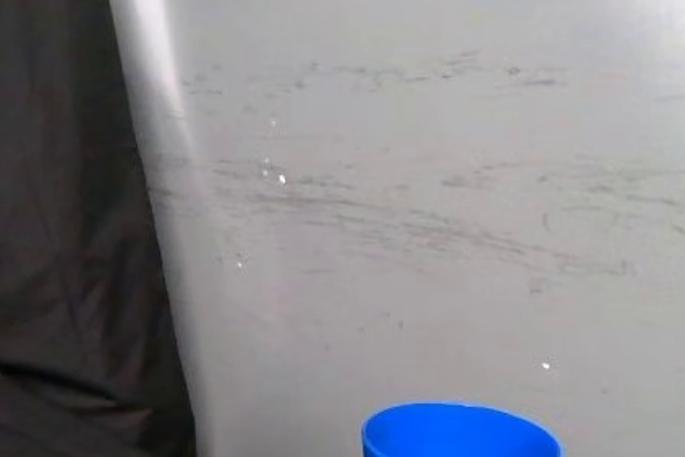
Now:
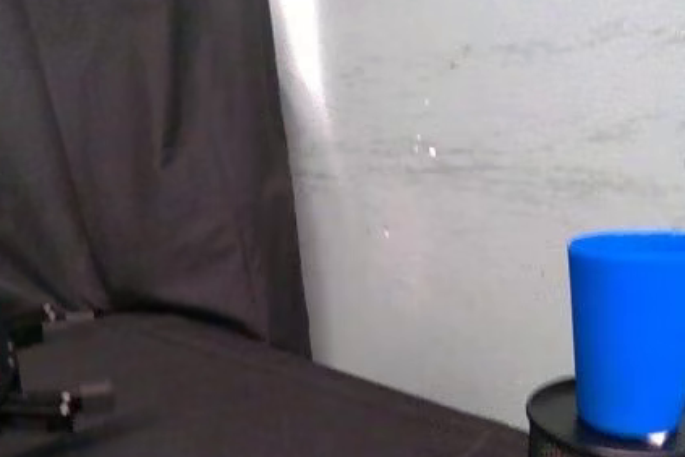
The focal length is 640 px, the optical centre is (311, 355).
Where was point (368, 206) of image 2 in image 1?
[219, 232]
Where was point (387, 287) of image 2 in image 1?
[244, 322]
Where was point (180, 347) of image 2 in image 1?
out of view
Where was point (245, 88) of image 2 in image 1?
[63, 97]
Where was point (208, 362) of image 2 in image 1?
[4, 446]
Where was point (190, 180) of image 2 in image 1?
out of view
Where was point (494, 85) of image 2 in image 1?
[344, 111]
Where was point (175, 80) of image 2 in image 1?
out of view
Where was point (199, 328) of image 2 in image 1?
[10, 389]
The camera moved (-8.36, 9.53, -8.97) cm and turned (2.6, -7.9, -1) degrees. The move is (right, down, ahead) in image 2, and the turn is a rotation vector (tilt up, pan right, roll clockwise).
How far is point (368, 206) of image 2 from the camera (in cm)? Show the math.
Match in image 1: (219, 232)
Lens distortion: small
Without the rotation = (219, 232) rotated by (-2.6, 7.9, 1) degrees = (310, 262)
Disparity in x = 310 - 368 = -58 px
Pixels from centre = 310 - 311 = -1 px
Depth = (focal length * move right - pixels from centre * move ahead) / disparity = (640 * (-8.36) - (-1) * (-8.97)) / (-58) = (-5350.4 - 8.97) / (-58) = -5359.37 / (-58) = 92.4 cm
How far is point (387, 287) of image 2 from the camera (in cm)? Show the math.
Match in image 1: (244, 322)
Lens distortion: small
Without the rotation = (244, 322) rotated by (-2.6, 7.9, 1) degrees = (333, 351)
Disparity in y = 351 - 287 = 64 px
Pixels from centre = 351 - 355 = -4 px
Depth = (focal length * move down - pixels from centre * move ahead) / disparity = (640 * 9.53 - (-4) * (-8.97)) / 64 = (6099.2 - 35.88) / 64 = 6063.32 / 64 = 94.7 cm
